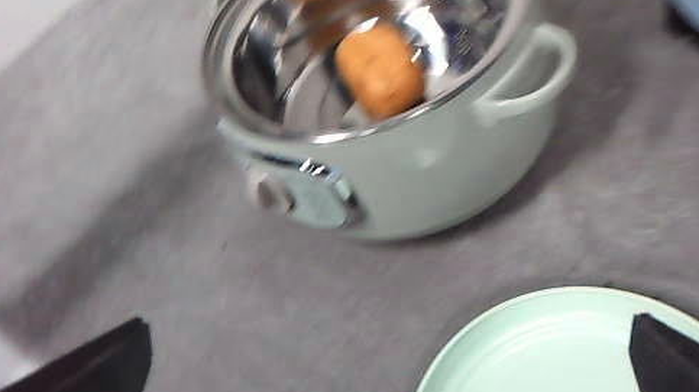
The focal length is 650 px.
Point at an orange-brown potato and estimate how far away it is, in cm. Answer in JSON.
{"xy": [375, 65], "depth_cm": 46.7}
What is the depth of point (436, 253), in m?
0.472
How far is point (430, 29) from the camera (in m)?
0.528
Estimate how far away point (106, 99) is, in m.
0.711
